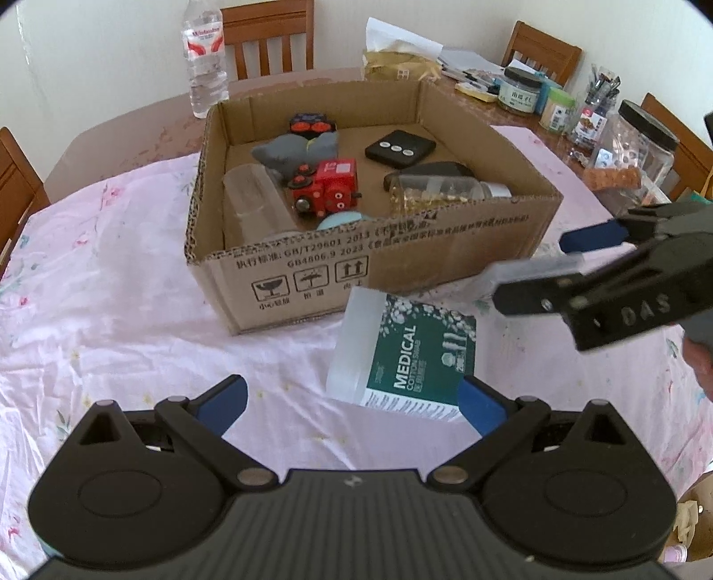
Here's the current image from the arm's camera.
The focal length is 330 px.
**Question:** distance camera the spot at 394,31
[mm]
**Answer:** 385

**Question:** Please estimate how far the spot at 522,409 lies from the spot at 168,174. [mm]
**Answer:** 389

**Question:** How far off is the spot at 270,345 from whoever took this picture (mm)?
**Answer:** 208

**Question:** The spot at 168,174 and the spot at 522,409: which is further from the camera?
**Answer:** spot at 168,174

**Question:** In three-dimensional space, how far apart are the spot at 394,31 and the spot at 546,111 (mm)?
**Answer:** 286

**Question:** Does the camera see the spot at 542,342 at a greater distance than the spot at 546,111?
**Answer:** no

